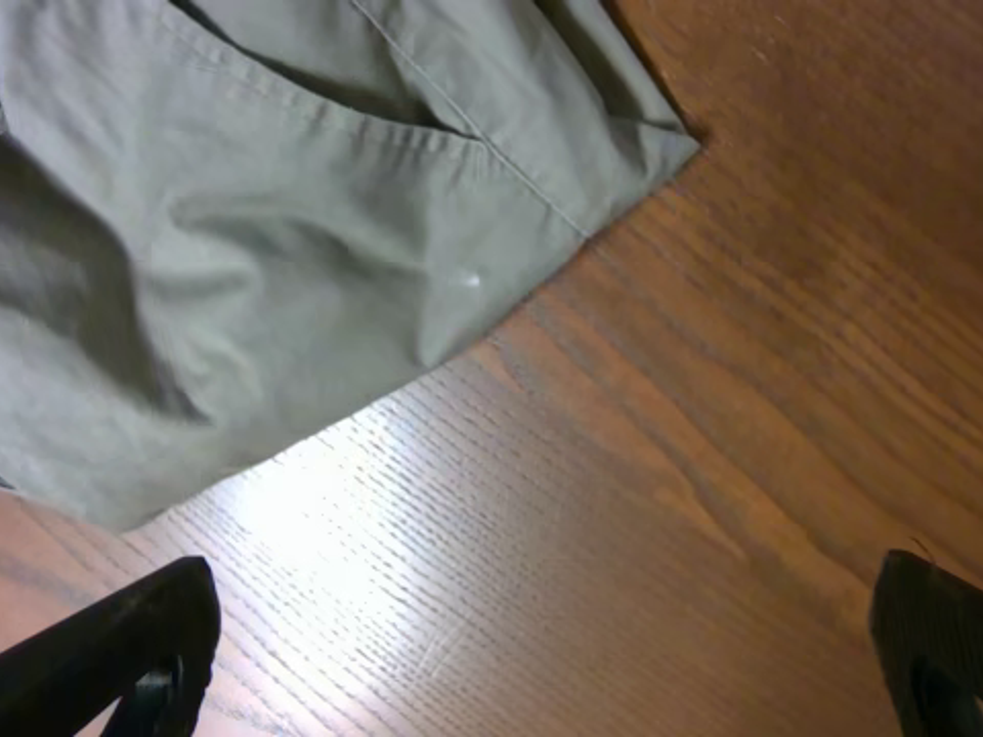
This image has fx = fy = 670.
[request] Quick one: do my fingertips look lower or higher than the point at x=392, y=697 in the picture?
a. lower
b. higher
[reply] b. higher
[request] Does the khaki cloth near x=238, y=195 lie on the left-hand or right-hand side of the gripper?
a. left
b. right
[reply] a. left
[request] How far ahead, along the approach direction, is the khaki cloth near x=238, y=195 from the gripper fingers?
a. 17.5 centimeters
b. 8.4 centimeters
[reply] a. 17.5 centimeters
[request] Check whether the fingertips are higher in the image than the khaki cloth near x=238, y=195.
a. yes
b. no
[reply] b. no
